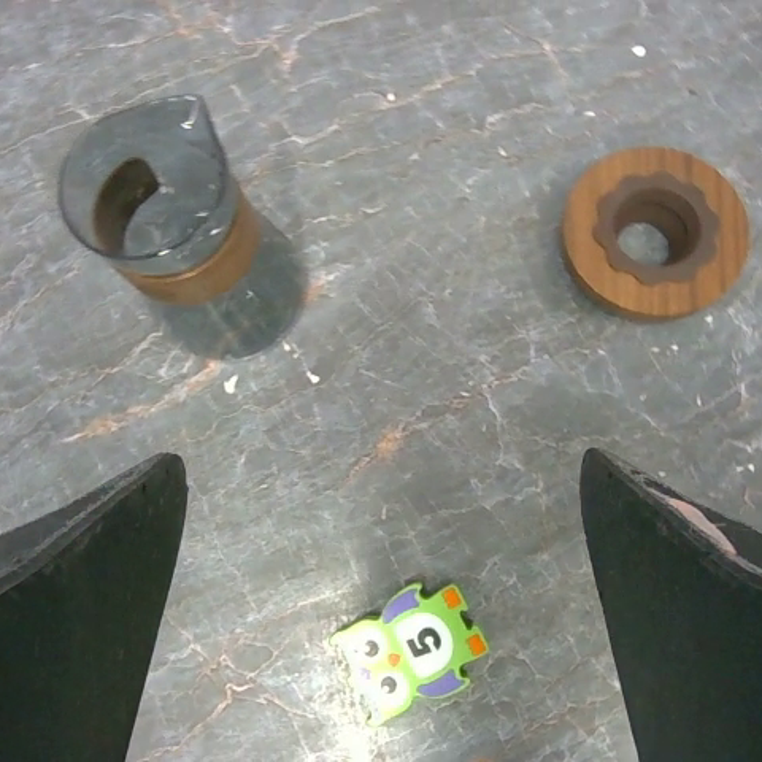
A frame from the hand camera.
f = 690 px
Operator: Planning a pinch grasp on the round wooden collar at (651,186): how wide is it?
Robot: 0.099 m
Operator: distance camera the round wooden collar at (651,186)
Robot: 0.376 m
